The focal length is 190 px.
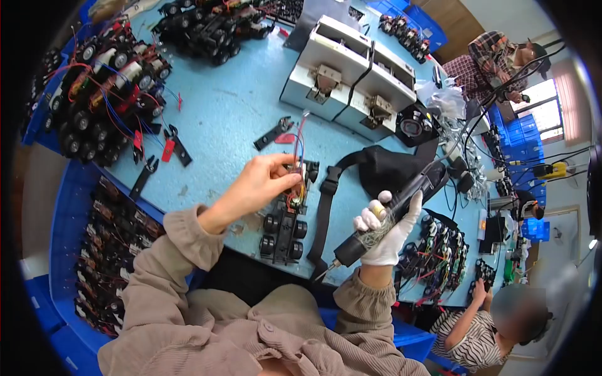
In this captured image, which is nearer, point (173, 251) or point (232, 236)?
point (173, 251)

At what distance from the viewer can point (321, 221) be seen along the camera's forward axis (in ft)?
1.17

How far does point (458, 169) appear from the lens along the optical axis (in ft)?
1.64

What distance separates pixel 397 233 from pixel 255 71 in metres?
0.43

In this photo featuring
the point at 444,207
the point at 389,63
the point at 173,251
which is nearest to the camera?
the point at 173,251

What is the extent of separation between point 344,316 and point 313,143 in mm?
363

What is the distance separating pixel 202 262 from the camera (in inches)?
8.83

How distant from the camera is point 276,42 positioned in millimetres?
399

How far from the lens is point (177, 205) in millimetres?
283

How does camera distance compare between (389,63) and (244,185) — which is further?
(389,63)

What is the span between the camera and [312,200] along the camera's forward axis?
37.8cm

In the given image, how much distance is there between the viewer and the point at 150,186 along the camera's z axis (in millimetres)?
262

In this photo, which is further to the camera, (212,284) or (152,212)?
(212,284)

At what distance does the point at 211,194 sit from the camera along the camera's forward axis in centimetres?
30.9

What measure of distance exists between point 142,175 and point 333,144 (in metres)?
0.39

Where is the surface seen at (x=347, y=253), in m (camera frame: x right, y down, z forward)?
(0.055, 0.087, 0.256)

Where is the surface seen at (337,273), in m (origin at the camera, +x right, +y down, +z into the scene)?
(0.060, 0.169, 0.371)

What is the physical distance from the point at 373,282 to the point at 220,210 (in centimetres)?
25.4

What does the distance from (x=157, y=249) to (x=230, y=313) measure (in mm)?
196

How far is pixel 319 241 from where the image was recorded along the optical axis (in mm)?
338

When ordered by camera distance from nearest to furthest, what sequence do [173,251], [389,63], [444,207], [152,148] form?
[173,251], [152,148], [389,63], [444,207]

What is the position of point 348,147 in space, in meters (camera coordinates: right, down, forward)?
(0.092, -0.100, 0.423)

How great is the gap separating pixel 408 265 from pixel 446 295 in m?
0.34
